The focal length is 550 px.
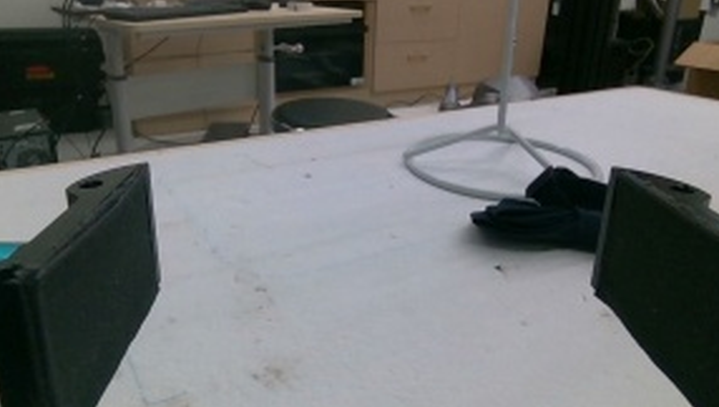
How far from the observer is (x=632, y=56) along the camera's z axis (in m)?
3.417

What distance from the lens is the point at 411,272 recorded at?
0.266 meters

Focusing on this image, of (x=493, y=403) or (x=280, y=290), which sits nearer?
(x=493, y=403)

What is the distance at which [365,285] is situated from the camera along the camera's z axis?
0.253m

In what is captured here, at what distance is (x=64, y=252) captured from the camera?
6.5cm

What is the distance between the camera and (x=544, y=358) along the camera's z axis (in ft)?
0.701

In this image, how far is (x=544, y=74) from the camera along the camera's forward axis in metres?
3.649

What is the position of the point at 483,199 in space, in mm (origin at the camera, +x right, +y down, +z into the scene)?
(78, -3, 351)

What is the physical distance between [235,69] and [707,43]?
5.746 ft

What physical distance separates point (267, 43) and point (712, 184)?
1811 millimetres

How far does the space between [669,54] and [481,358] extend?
12.608 feet

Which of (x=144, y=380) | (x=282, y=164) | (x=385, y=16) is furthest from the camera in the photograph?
(x=385, y=16)

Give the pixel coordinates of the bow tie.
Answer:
[546, 209]

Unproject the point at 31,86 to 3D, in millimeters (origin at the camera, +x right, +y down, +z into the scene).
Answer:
(-1530, -543, 2405)

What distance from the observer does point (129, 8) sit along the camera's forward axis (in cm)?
140.8

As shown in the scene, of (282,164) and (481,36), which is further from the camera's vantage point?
(481,36)

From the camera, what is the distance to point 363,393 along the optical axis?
19.1 cm

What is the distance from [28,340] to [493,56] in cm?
356.8
